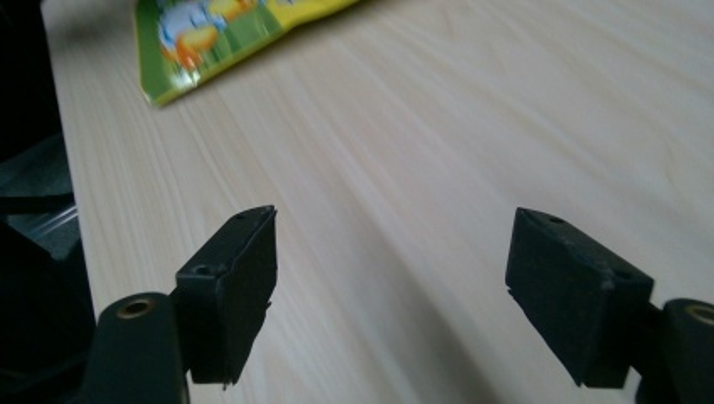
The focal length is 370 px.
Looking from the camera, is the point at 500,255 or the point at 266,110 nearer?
the point at 500,255

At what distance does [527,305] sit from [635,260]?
0.246ft

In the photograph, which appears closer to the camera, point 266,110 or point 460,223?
point 460,223

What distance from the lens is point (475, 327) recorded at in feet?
0.443

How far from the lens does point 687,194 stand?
0.458 feet

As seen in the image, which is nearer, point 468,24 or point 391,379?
point 391,379

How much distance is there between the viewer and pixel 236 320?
7.2 cm

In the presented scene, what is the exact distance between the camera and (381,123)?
191 millimetres

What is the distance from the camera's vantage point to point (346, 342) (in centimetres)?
14.4

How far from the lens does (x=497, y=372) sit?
0.416 ft

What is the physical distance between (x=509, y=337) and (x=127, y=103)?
273mm

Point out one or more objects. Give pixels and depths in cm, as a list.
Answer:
- pouch (209, 42): 23.6 cm

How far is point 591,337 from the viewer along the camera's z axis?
0.222 feet

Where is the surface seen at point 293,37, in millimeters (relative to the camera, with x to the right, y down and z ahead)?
(-42, -109, 244)

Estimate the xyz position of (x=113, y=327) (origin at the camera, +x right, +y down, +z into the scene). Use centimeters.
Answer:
(-4.0, 2.1, 6.0)

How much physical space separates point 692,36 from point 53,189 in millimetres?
1567

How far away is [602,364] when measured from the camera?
68 millimetres

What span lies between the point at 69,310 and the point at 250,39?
0.255m
